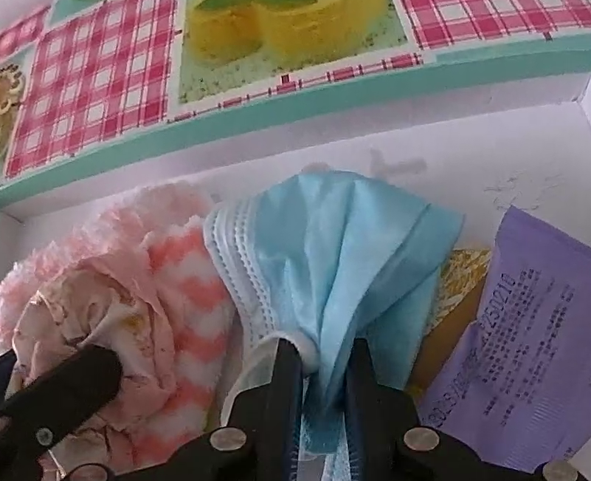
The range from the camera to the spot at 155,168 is 18.1 cm.
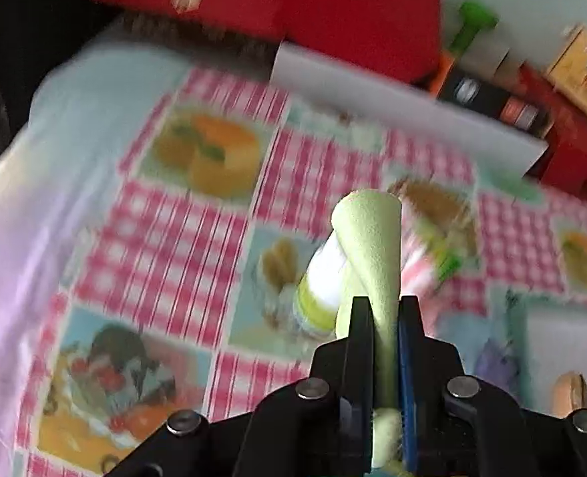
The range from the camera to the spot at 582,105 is 58.6 cm.
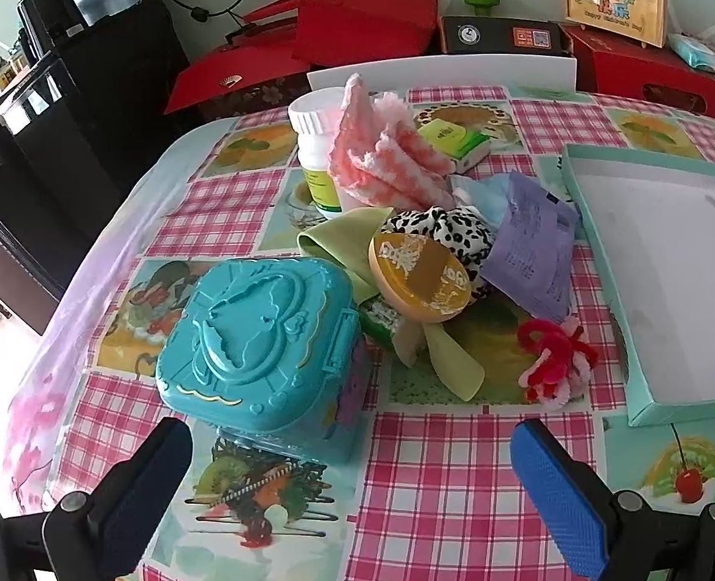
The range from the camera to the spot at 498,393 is 18.7 cm.
